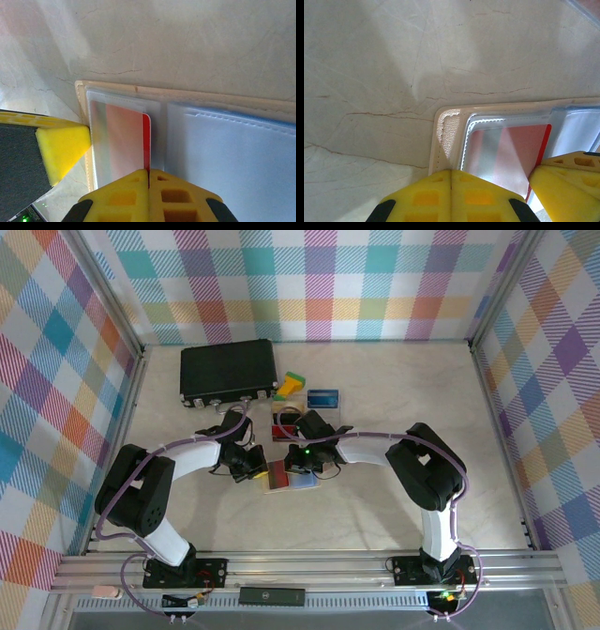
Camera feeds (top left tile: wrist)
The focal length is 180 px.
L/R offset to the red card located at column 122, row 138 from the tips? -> left by 16 mm
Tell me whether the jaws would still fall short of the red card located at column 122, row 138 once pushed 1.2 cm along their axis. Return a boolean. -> true
